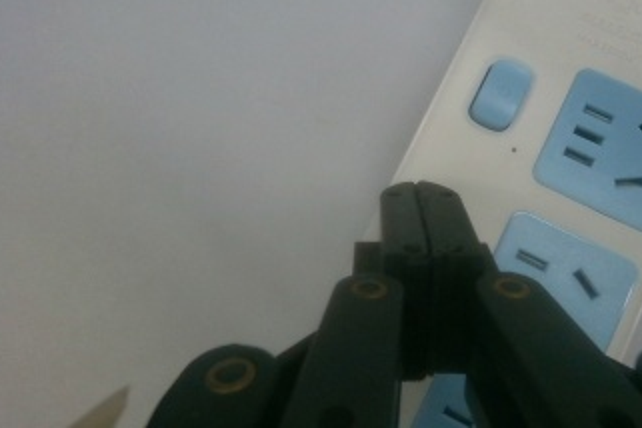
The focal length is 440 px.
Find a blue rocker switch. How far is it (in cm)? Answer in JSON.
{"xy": [501, 95], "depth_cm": 11.5}
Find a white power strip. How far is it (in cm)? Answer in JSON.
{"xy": [595, 69], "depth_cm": 11.5}
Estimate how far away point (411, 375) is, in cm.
7.9
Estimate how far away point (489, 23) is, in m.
0.12
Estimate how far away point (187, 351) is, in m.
0.14
